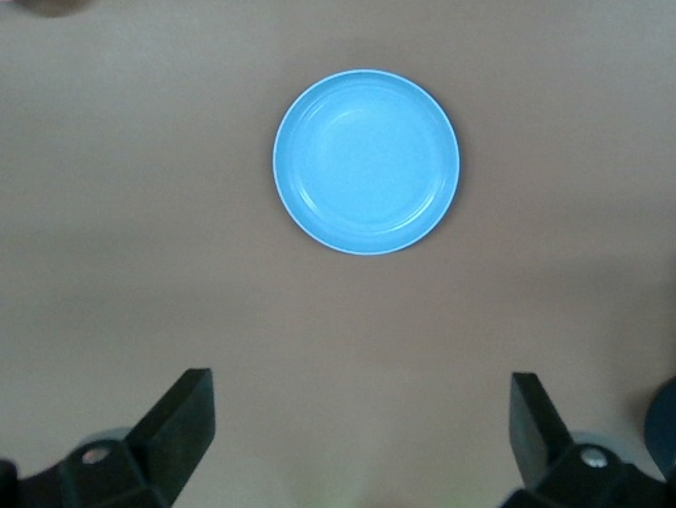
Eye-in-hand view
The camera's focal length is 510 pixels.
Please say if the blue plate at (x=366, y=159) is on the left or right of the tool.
Looks like left.
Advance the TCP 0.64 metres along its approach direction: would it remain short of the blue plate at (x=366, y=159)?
No
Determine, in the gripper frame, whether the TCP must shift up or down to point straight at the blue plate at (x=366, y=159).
You'd move up.
